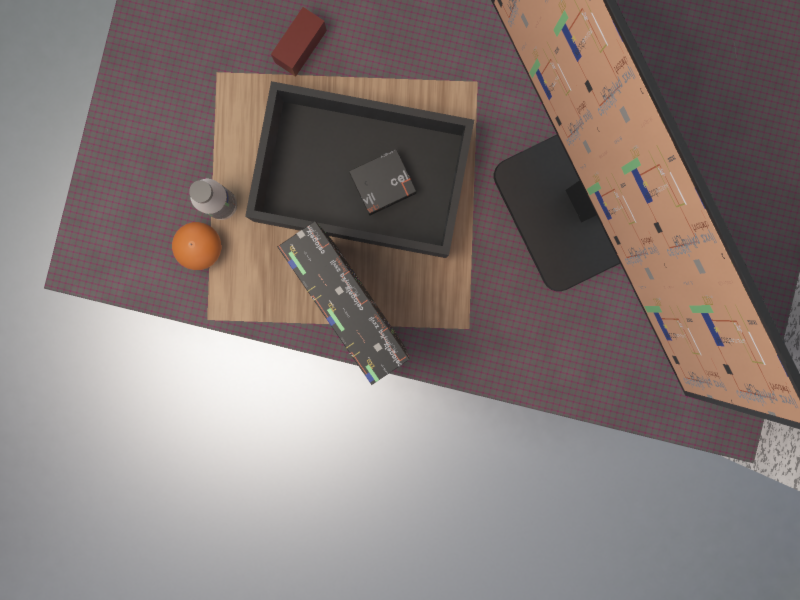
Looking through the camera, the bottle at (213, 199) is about 1.19 m away.
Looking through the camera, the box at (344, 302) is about 1.02 m away.
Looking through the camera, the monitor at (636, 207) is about 1.00 m away.
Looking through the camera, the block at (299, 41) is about 1.27 m away.
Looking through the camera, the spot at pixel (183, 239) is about 1.25 m away.
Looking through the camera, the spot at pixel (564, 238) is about 1.31 m away.
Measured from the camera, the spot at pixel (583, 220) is 1.29 m away.
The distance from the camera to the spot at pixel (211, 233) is 1.26 m.
